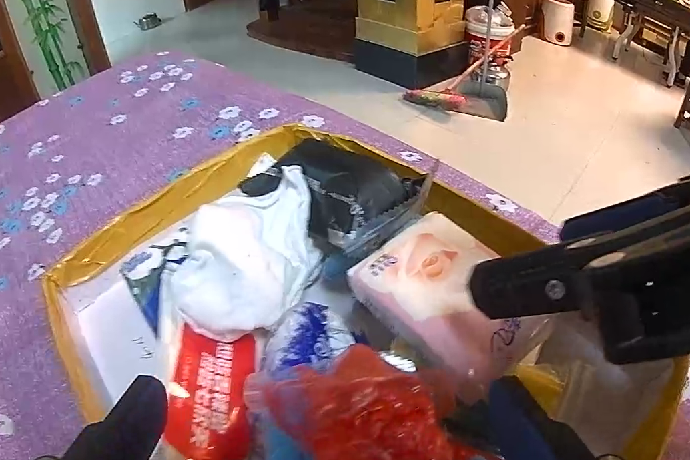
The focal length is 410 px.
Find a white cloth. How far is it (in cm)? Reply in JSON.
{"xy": [253, 254], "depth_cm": 19.4}
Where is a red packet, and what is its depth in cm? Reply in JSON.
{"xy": [208, 429], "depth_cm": 15.9}
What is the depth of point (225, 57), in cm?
264.3
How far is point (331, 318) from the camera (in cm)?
20.1
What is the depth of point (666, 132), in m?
1.794
